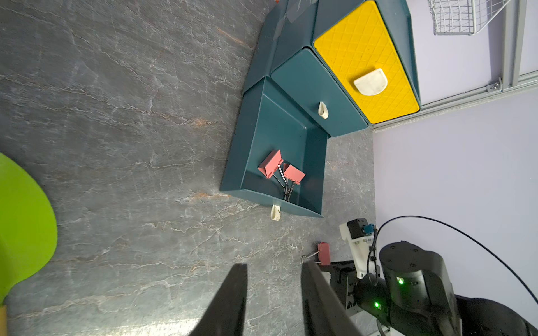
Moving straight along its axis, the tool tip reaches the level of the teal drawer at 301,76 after 0.233 m.
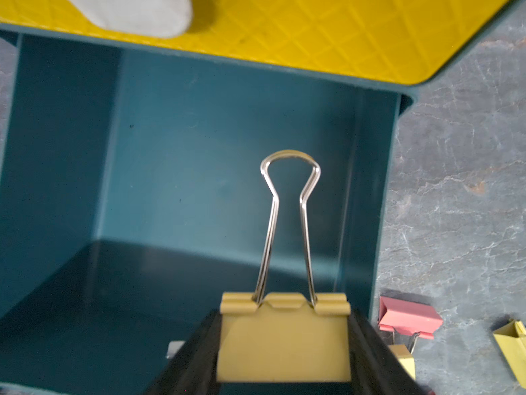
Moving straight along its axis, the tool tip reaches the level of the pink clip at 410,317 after 0.079 m.
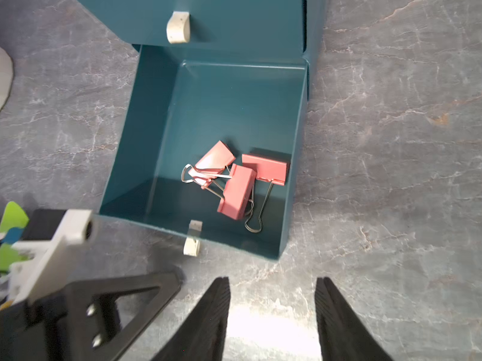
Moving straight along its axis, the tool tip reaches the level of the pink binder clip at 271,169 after 0.139 m.
